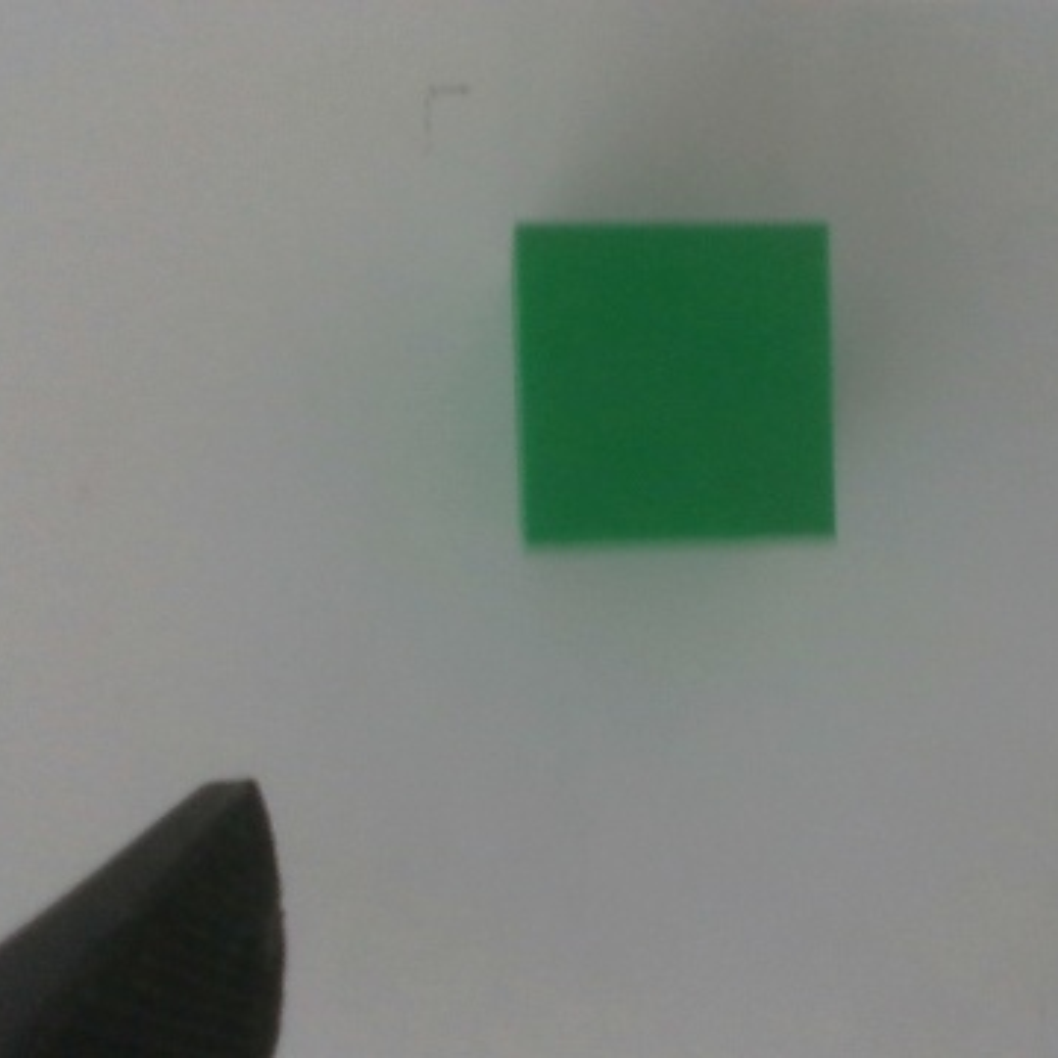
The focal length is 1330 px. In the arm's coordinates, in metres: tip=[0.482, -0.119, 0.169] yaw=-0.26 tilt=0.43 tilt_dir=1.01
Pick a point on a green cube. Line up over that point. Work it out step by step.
Green cube: at (671, 310)
Where the gripper would land: (587, 706)
Error right in the picture: about 0.012 m
Error up in the picture: about 0.065 m
Picture right, in the arm's axes = (cos(yaw), sin(yaw)) = (cos(-0.26), sin(-0.26)) = (0.966, -0.257)
Picture up, in the arm's axes = (-sin(yaw), cos(yaw)) = (0.257, 0.966)
Move = error right * picture right + error up * picture up = 0.012 * (0.966, -0.257) + 0.065 * (0.257, 0.966) = (0.028, 0.060) m
New position = tip + move = (0.482, -0.119) + (0.028, 0.060) = (0.510, -0.059) m
Distance to move = sqrt(0.028^2 + 0.060^2) = 0.066 m
Already lined up (within 0.02 m)? 0.066 >= 0.02, so no
